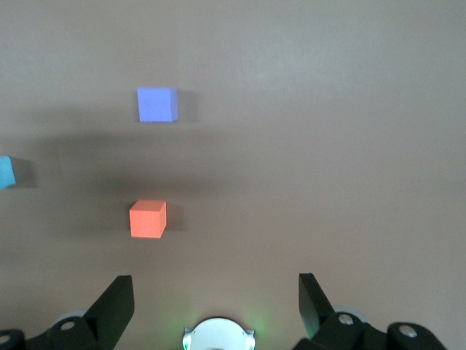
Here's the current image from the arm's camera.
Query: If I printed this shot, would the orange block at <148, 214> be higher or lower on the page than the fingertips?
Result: Higher
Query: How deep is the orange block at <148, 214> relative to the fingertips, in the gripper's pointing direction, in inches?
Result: 16.0 in
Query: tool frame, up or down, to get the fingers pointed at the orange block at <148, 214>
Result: Down
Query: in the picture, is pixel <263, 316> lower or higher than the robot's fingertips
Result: Lower
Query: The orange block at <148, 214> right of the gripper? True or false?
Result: False
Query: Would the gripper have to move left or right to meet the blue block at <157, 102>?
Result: Left
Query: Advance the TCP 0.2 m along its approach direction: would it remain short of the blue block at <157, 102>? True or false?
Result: True
